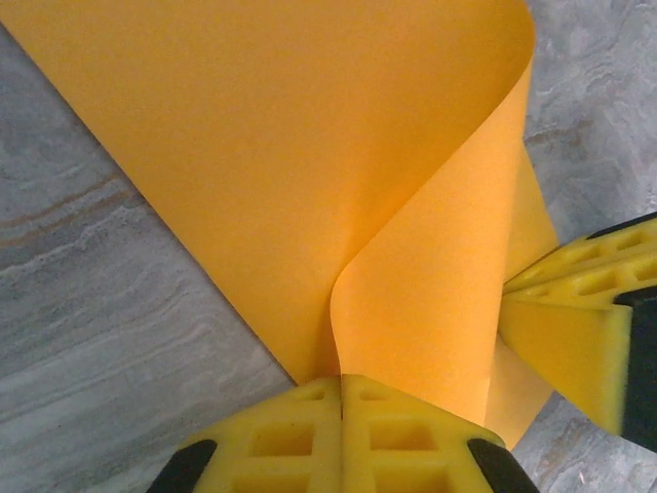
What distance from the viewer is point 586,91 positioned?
139 millimetres

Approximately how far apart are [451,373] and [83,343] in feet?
0.283

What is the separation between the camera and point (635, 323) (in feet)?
0.284

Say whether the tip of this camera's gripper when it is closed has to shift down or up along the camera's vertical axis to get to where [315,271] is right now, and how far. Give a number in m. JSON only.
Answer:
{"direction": "up", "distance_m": 0.029}

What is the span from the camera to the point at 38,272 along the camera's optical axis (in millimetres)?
67

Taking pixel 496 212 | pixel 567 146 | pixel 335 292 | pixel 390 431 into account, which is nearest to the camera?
pixel 390 431

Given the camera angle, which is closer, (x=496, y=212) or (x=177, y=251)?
(x=177, y=251)

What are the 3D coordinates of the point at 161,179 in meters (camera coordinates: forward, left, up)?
(0.075, 0.032, 0.013)

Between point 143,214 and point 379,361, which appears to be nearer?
point 143,214

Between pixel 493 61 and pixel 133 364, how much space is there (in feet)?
0.386

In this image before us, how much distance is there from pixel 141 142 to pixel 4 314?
3.6 centimetres

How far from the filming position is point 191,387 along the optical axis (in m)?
0.082

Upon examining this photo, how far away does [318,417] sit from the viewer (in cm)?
7.0

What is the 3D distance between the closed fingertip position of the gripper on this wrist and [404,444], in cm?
2.4

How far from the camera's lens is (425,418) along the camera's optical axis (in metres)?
0.069

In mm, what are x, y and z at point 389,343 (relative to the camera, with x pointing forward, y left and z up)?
(100, -14, -24)

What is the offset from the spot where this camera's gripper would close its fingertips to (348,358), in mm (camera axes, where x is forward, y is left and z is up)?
(3, -2, 8)

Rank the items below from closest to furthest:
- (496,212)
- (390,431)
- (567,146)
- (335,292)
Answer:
(390,431)
(335,292)
(496,212)
(567,146)

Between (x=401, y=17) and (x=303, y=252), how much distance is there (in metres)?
0.061

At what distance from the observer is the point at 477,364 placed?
0.113m

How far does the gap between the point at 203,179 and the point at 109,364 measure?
3.9cm

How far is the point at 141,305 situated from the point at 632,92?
185 millimetres

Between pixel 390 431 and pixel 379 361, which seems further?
pixel 379 361

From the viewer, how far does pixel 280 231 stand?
3.40 inches

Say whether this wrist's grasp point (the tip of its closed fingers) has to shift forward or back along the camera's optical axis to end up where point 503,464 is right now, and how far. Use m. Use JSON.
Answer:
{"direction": "back", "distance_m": 0.037}

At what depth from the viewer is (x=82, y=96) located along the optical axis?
67 millimetres

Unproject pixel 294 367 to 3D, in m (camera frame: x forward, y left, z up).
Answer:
(0.092, 0.009, -0.027)
